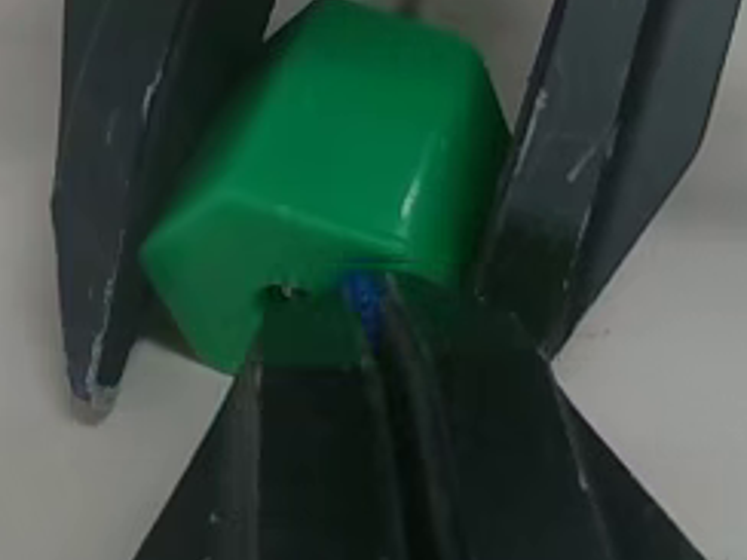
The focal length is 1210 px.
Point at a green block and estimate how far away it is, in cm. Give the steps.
Pixel: (356, 160)
Edges: (213, 131), (460, 273)
Apparent size = sqrt((460 - 213)^2 + (273 - 131)^2) = 285 px
True size ≈ 2.7 cm
Distance = focal length * true size / apparent size = 1210 * 2.7 / 285 = 11.5 cm
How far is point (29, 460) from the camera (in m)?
0.11
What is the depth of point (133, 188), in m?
0.11
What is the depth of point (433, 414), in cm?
6.8
